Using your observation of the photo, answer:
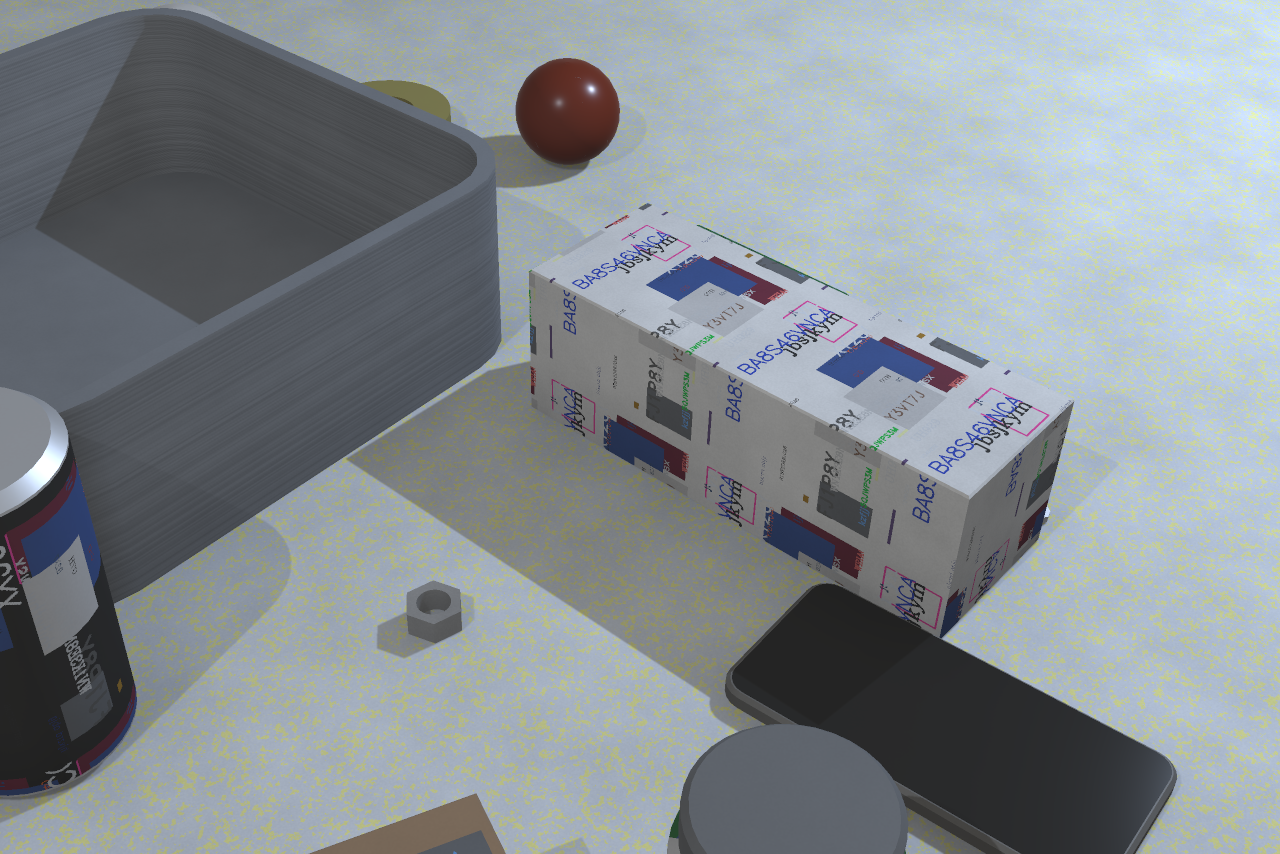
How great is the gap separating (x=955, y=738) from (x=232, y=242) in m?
0.432

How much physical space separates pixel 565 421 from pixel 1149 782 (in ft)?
0.895

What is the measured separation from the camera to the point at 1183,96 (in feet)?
2.980

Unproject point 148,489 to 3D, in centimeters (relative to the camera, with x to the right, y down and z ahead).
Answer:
(-17.6, 2.2, 54.9)

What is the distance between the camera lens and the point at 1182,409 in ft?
2.200

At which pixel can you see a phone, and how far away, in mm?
[953,730], 515 mm

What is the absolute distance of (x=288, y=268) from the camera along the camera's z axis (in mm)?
732

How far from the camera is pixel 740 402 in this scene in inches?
22.34

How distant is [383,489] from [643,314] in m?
0.127

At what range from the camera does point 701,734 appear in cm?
52.1

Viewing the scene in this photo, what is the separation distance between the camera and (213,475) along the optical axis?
1.878 feet

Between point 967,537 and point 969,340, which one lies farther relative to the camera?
point 969,340

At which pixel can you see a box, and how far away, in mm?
(797,412), 550 mm

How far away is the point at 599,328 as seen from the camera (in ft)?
1.975

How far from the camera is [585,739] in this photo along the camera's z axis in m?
0.518

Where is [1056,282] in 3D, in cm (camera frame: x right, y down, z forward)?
(20.3, -7.0, 74.7)

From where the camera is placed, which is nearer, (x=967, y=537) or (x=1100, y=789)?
(x=1100, y=789)

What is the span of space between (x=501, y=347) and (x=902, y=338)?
0.640 feet

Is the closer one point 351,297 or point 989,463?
point 989,463
